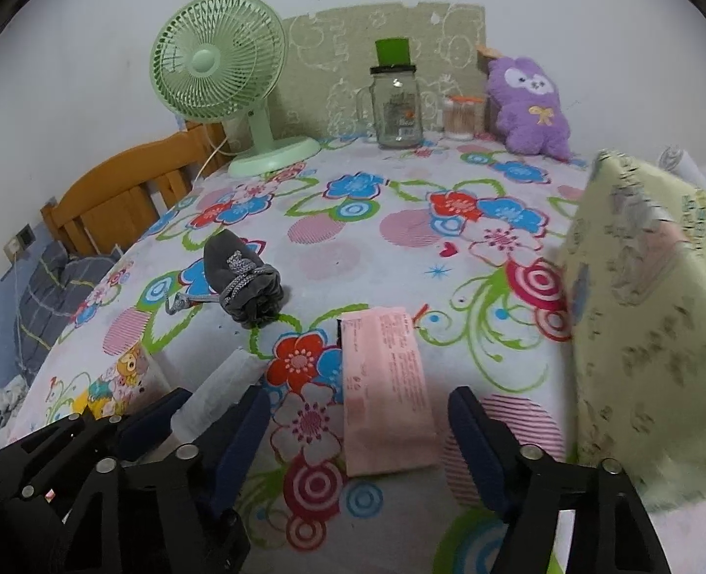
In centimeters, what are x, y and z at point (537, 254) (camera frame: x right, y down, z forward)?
(14.2, -2.8, 20.2)

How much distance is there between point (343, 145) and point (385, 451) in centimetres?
51.1

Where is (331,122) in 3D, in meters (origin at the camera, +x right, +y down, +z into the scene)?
(-0.045, -0.337, 0.552)

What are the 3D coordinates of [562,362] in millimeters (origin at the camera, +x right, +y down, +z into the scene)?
(113, 39, 131)

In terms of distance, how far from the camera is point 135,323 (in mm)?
213

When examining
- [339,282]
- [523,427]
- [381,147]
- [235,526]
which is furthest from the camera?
[381,147]

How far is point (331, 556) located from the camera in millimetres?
83

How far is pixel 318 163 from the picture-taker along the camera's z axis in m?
0.43

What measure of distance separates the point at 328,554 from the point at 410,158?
1.423 ft

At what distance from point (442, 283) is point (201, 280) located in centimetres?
19.6

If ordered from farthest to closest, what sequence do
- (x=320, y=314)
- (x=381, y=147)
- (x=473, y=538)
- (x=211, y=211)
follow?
(x=381, y=147) > (x=211, y=211) > (x=320, y=314) > (x=473, y=538)

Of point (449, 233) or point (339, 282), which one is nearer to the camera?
point (339, 282)

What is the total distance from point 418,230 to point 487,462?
20.0 cm

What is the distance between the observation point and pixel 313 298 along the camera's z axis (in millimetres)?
200

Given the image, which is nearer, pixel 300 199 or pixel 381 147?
pixel 300 199

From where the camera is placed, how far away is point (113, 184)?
0.63 meters

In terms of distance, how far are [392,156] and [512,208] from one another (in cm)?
21.6

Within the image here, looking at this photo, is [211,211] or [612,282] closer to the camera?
[612,282]

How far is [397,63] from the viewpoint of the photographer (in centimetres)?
35.7

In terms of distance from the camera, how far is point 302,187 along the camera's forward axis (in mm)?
361

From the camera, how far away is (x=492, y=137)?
0.48 meters

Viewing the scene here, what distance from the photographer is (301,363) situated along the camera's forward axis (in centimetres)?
15.9

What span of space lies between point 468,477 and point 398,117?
0.45 meters
